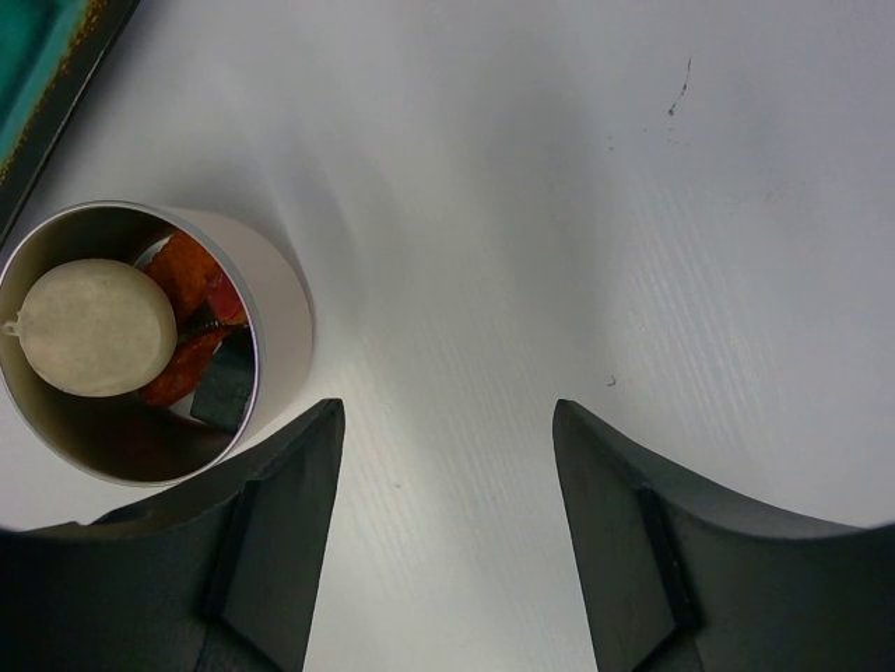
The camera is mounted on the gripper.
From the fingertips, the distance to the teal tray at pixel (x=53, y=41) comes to 10 in.
